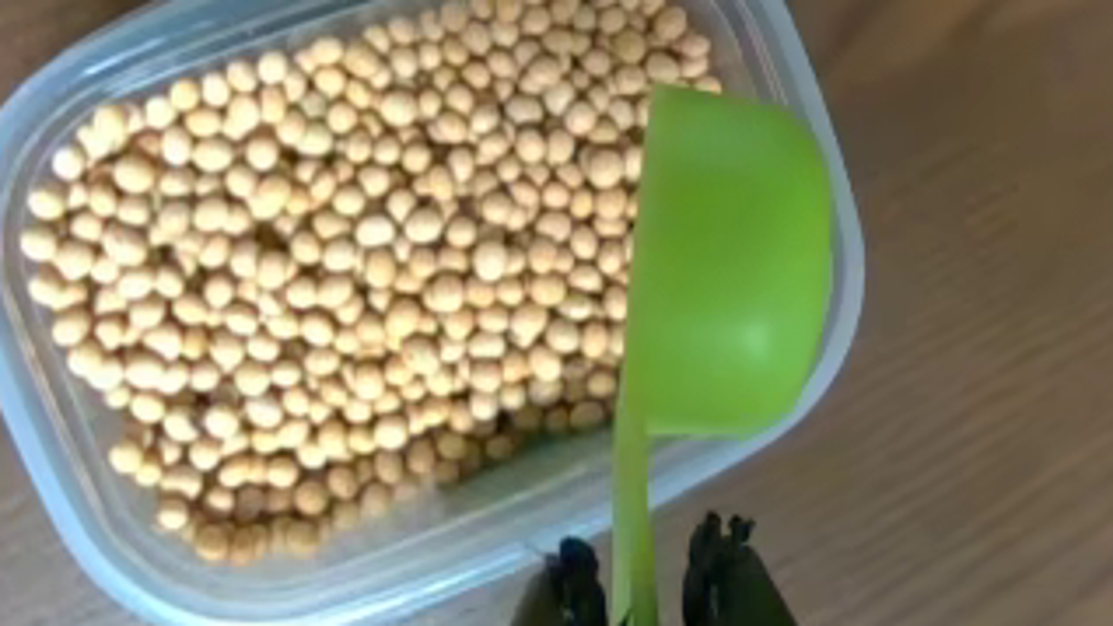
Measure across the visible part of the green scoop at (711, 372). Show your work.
Physical span ~ 2.0 cm
Edges: (625, 362), (802, 384)
Apparent span = sqrt((802 - 625)**2 + (384 - 362)**2) = 178 px
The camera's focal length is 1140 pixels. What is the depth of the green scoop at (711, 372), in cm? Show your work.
Distance = focal length * physical span / apparent span = 1140 * 2.0 / 178 = 12.8 cm
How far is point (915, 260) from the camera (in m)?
0.308
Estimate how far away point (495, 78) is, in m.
0.235
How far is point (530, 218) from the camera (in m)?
0.233
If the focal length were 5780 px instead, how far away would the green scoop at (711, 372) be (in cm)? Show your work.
Distance = focal length * physical span / apparent span = 5780 * 2.0 / 178 = 64.9 cm
